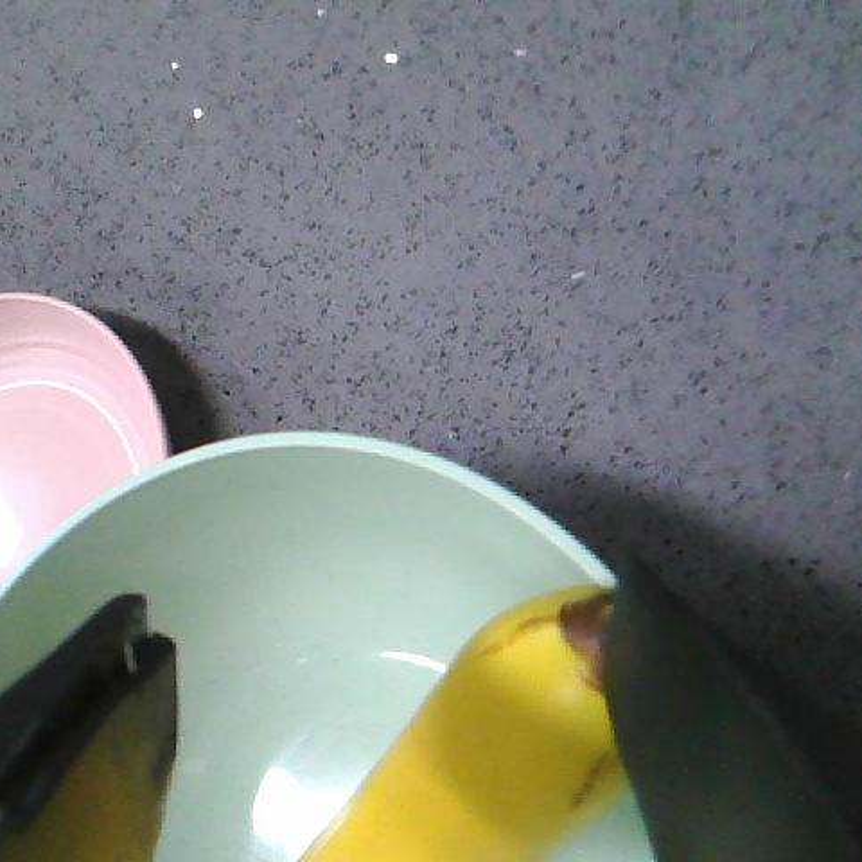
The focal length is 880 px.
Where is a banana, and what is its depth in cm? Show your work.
Position in the image: (518, 738)
Edge pixels: (423, 702), (583, 828)
Span in pixels = √((583 − 423)² + (828 − 702)²) = 204 px
Real span ≈ 3.6 cm
Depth = focal length × real span / span in pixels = 880 × 3.6 / 204 = 15.5 cm
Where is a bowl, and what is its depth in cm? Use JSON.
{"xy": [281, 539], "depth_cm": 23.1}
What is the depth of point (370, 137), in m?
0.34
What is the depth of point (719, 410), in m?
0.26
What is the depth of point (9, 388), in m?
0.36
